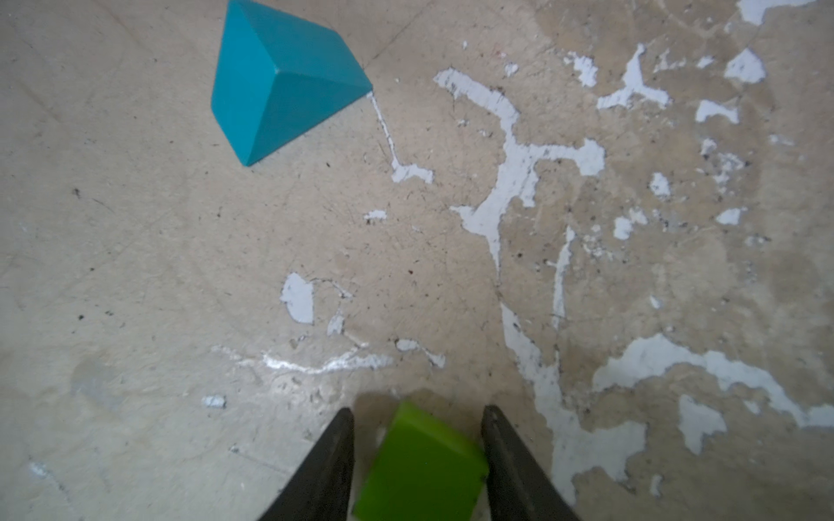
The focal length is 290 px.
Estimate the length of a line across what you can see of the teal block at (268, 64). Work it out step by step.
Physical size ≈ 5.1 cm
Opposite edges: (211, 100), (328, 28)
Size in pixels = √((328 − 211)² + (100 − 28)²) = 137 px
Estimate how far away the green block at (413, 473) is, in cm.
8.0
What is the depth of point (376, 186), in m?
0.111
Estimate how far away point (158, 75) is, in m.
0.119
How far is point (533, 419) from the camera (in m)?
0.099
